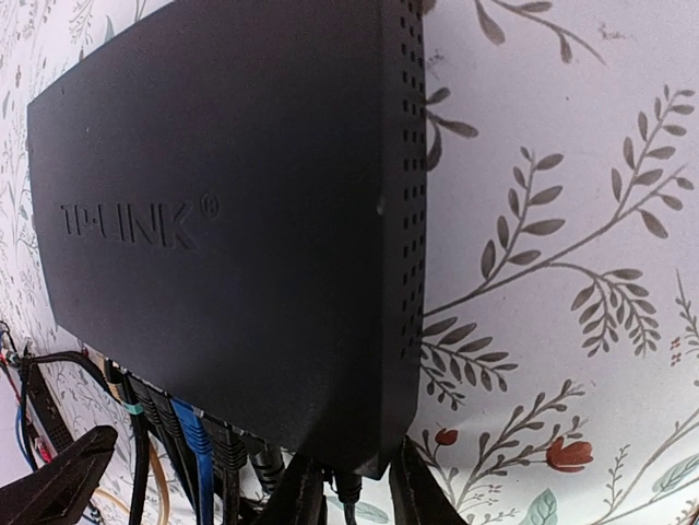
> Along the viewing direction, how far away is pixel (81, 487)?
107 millimetres.
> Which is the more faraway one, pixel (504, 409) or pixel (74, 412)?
Pixel (74, 412).
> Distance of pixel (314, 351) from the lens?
64 millimetres.
